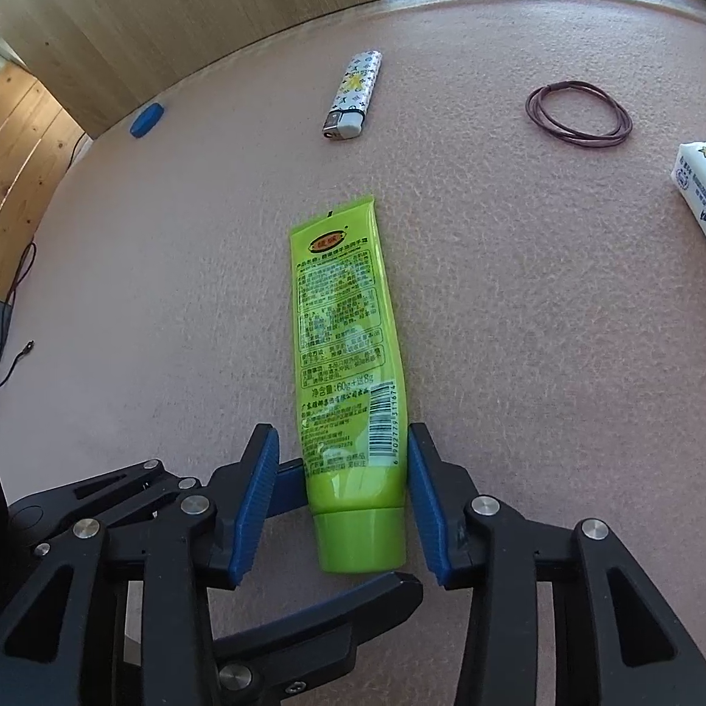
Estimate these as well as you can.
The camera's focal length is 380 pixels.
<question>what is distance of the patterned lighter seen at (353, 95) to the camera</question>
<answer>18.8 cm.</answer>
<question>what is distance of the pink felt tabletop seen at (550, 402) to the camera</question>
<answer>11.0 cm.</answer>
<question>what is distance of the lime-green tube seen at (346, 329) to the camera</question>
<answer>13.7 cm.</answer>
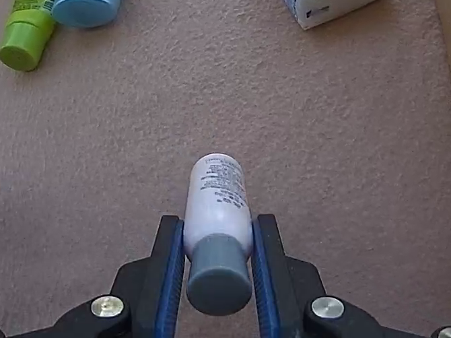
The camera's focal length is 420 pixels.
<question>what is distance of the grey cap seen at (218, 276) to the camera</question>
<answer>9.3 cm.</answer>
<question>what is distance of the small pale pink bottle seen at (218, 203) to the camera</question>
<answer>11.7 cm.</answer>
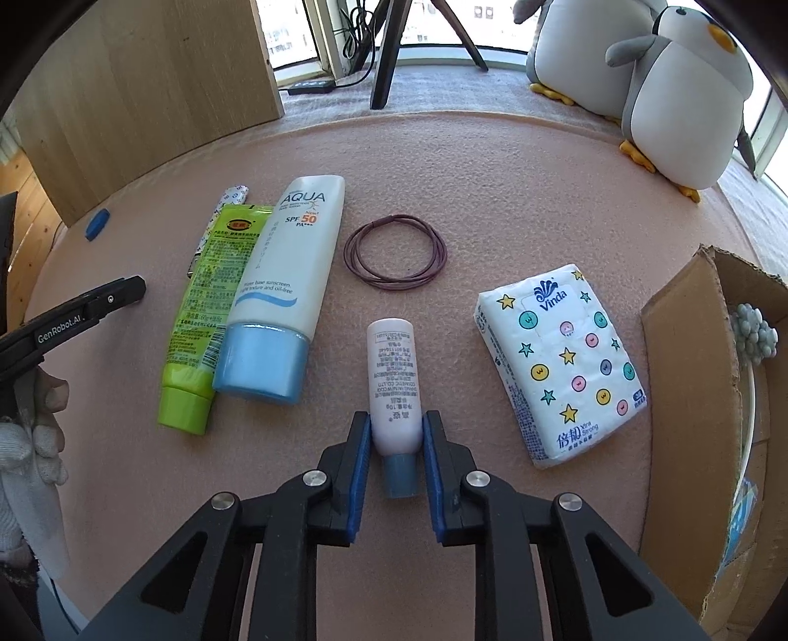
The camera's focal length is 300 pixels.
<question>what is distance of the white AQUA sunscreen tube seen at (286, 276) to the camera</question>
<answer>13.0 cm.</answer>
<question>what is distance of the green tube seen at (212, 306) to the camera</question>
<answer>14.8 cm.</answer>
